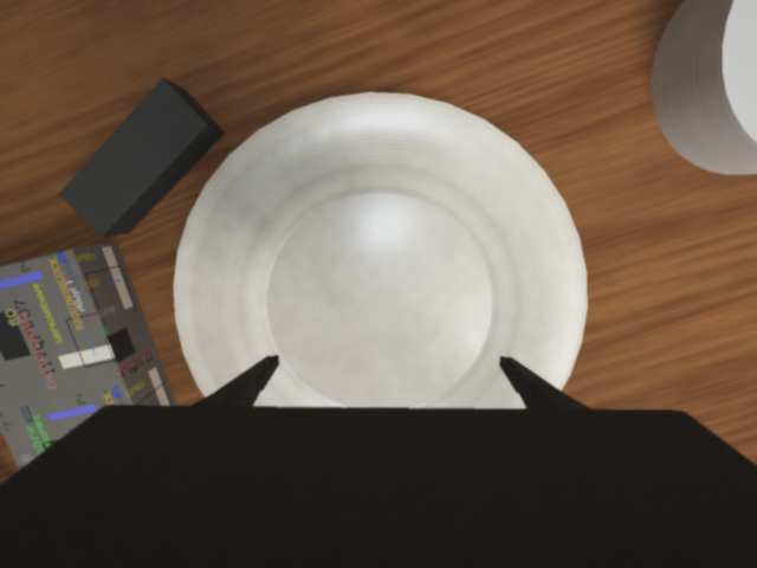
1. How far do the fingertips need to slide left or right to match up with the box near 71,346?
0.179 m left
2. How far do the fingertips need to slide left or right to match up with the block near 142,160?
0.134 m left
3. How far do the fingertips need to slide left or right to match up with the plate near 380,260?
0.005 m left
4. How far do the fingertips need to slide left or right to match up with the surface at 146,277?
0.155 m left
5. How far do the fingertips need to slide left or right to match up with the surface at 27,367?
0.207 m left
6. How far do the fingertips need to slide left or right to match up with the surface at 589,82?
0.113 m right
7. Need the vertical delta between the gripper's pointing axis and the plate in end-effector coordinates.
0.023 m up
8. How far forward must the end effector still travel before its fingertips draw level with the box near 71,346?
0.057 m
